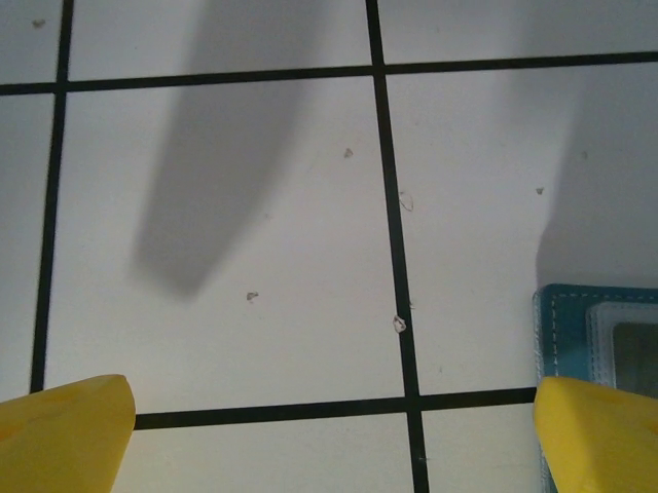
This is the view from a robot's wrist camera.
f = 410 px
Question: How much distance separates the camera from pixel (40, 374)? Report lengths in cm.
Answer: 10.8 centimeters.

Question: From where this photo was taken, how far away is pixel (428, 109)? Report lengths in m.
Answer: 0.125 meters.

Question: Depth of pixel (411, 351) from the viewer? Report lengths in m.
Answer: 0.110 meters.

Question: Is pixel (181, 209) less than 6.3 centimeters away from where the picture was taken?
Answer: Nope.

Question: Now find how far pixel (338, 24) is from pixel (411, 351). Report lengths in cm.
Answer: 10.5 centimeters.

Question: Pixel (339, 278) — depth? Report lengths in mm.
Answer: 114 millimeters.

